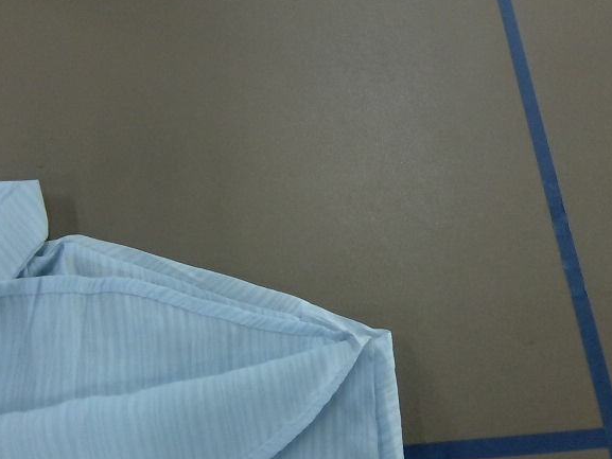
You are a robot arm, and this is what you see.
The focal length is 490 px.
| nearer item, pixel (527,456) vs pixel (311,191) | pixel (527,456) |
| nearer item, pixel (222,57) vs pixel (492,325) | pixel (492,325) |
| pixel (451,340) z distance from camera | 274 millimeters |
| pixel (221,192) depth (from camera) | 310 millimeters |
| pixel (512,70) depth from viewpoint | 336 millimeters |
